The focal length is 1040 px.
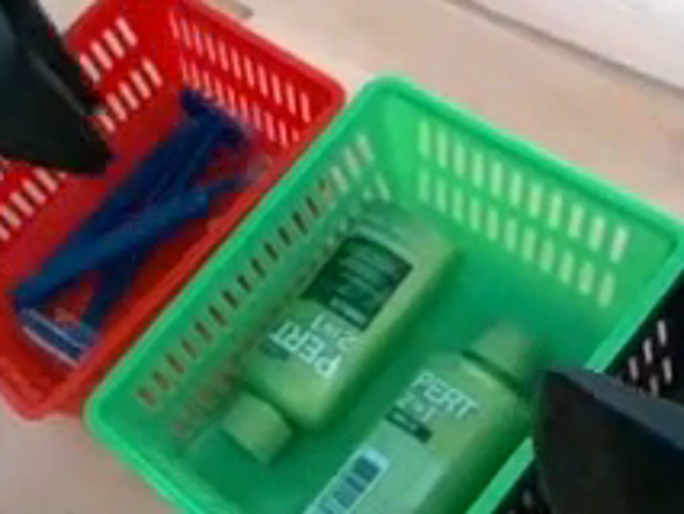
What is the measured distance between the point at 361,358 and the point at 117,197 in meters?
0.127

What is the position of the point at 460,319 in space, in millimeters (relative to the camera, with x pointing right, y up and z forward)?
(38, -21, 373)

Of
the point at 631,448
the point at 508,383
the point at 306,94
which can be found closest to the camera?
the point at 631,448

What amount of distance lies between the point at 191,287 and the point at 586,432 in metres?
0.242

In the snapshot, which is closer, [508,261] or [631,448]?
[631,448]

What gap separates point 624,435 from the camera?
0.325 ft

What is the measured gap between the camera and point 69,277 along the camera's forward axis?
0.402 metres

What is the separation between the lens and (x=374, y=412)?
359mm

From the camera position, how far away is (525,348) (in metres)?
0.347

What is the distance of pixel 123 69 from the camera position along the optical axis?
42.5cm

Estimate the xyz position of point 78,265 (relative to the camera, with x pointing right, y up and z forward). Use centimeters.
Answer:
(-10.4, -0.3, 40.3)

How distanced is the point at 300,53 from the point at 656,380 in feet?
0.648

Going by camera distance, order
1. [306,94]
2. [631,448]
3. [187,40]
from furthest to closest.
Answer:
[187,40]
[306,94]
[631,448]

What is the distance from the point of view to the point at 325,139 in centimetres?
35.3

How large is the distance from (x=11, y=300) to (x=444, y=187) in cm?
17.1

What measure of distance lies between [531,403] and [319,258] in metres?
0.084

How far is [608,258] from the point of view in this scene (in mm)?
345

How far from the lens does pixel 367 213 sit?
0.374 metres

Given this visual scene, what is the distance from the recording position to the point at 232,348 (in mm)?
359

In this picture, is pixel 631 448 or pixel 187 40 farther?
pixel 187 40

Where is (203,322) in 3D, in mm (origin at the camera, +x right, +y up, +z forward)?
(-46, -22, 344)

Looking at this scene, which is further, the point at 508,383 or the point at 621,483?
the point at 508,383

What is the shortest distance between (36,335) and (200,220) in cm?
7.9
